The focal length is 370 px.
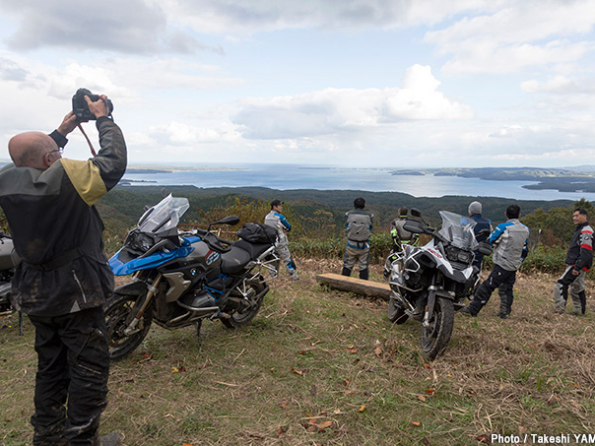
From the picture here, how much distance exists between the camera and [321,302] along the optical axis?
6367mm

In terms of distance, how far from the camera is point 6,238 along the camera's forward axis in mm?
4764

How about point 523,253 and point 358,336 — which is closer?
point 358,336

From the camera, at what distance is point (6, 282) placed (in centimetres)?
470

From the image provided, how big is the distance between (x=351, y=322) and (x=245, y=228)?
2054 millimetres

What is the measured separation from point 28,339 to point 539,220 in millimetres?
41625

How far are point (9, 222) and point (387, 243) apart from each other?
10476 millimetres

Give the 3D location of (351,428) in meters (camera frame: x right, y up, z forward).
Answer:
(0.44, -1.67, 3.00)

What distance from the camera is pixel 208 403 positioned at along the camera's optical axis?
3330 mm

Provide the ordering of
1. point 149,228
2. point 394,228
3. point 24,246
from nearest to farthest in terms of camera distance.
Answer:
1. point 24,246
2. point 149,228
3. point 394,228

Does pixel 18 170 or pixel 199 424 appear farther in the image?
pixel 199 424

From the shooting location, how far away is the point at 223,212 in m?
13.3

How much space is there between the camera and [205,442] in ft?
9.28

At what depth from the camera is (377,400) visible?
11.0 ft

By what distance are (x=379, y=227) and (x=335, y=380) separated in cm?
947

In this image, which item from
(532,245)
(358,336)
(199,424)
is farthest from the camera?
(532,245)

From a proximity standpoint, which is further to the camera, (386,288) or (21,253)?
(386,288)

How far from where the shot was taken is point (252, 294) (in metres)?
5.01

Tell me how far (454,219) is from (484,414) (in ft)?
8.13

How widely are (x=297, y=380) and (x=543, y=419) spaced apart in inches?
85.7

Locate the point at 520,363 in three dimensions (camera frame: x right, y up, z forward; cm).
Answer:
(247, -156, 407)

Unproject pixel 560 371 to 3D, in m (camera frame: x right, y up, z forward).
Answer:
(2.77, -1.57, 3.86)

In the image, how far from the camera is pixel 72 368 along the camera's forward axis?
2.42 metres
